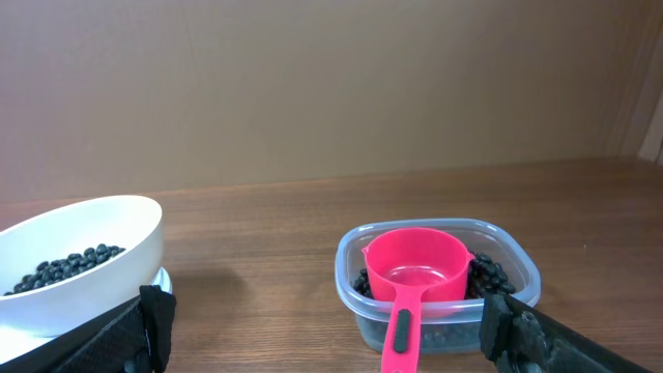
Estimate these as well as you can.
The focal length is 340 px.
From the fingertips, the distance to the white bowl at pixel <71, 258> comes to 39.4 centimetres.
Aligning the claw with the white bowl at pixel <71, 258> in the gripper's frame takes 28.4 centimetres to the left and 15.4 centimetres down.
